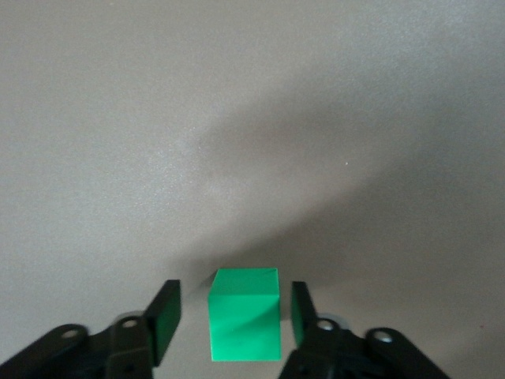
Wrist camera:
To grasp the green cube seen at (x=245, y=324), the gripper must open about 4cm.
